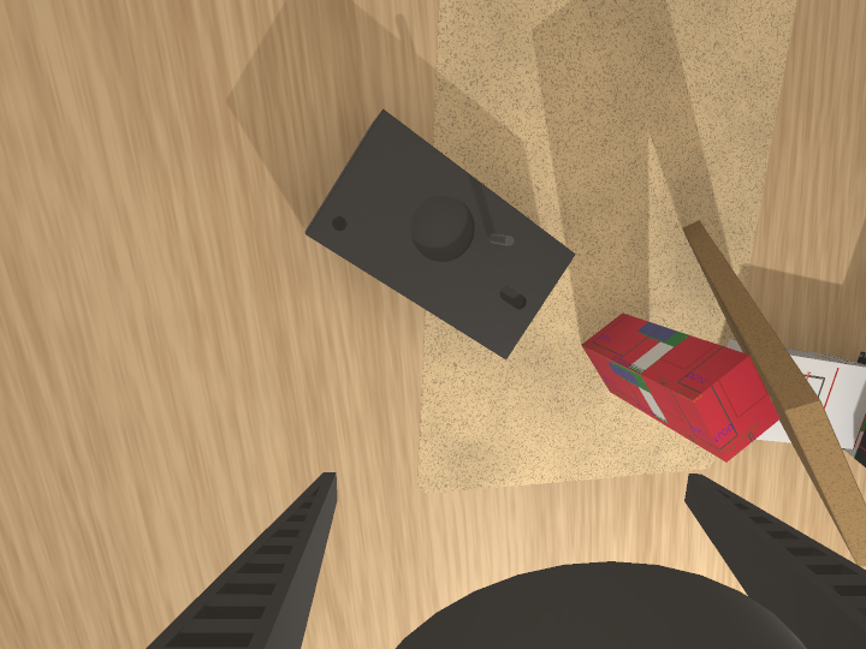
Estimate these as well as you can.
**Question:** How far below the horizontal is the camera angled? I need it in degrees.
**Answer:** Approx. 71°

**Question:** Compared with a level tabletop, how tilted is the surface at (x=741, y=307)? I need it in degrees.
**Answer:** Approx. 90°

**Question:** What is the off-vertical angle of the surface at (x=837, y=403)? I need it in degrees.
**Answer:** Approx. 90°

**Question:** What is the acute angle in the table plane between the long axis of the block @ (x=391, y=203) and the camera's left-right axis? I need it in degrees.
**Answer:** Approx. 34°

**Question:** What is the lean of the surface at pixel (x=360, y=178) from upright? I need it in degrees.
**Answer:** Approx. 90°

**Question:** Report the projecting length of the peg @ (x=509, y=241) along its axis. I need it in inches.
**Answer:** Approx. 1 inch

